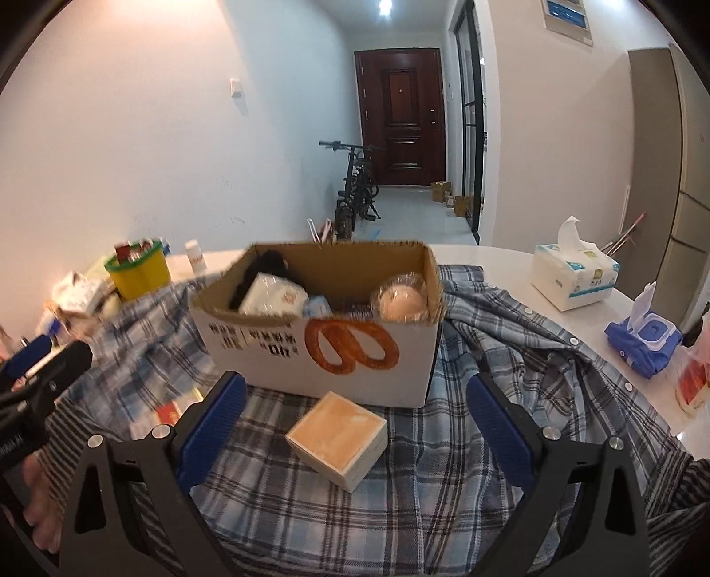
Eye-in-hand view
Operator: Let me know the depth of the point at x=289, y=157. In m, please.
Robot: 1.613 m
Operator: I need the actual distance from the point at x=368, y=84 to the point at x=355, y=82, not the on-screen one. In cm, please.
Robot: 19.9 cm
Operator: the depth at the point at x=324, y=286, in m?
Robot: 0.314 m
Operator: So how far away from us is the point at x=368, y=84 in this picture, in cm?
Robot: 300.4 cm
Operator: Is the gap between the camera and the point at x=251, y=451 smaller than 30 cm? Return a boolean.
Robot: true
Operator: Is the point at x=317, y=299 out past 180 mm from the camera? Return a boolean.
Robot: true
